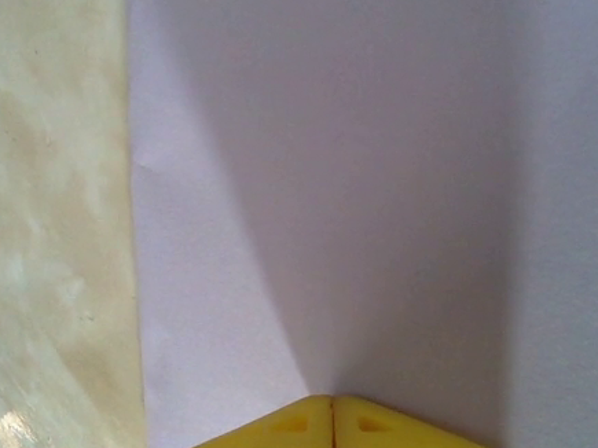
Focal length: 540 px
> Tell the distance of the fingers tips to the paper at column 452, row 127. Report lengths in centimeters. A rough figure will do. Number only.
6
